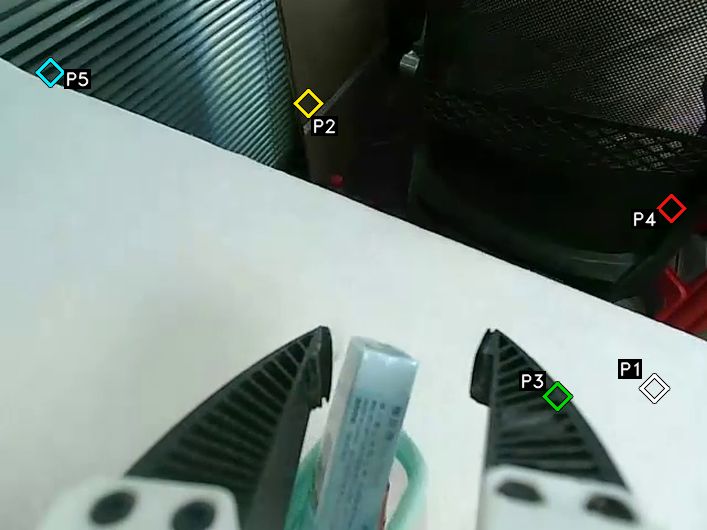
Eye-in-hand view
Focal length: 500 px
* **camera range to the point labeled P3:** 10cm
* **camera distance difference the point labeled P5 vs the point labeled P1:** 28cm
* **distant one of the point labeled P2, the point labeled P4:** the point labeled P2
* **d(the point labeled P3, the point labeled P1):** 33cm
